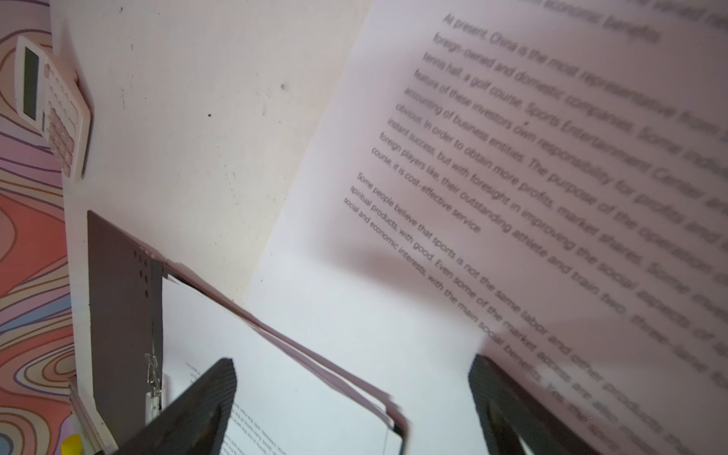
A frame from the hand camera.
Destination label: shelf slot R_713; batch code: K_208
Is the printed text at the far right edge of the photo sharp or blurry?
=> Blurry
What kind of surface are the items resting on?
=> A plain, pale surface
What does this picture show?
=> A close, tilted view of printed English text on white paper, with an open dark folder holding more paper, a pale calculator, and dark gripper tips at the bottom edge.
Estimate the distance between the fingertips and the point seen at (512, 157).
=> 93 millimeters
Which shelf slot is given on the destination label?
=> R_713
